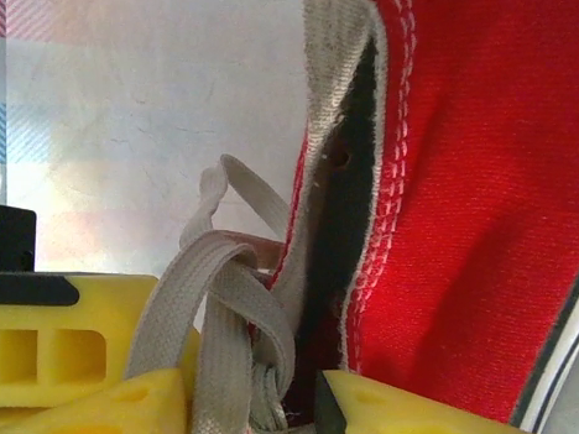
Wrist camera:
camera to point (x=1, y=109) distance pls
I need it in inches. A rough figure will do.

approximately 25 inches

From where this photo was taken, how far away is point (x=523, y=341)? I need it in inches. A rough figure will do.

approximately 4 inches

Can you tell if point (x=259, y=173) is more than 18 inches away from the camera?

no

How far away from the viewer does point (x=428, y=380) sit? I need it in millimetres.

approximately 109 millimetres

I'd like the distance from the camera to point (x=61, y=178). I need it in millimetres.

approximately 419 millimetres

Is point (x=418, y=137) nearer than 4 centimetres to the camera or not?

no

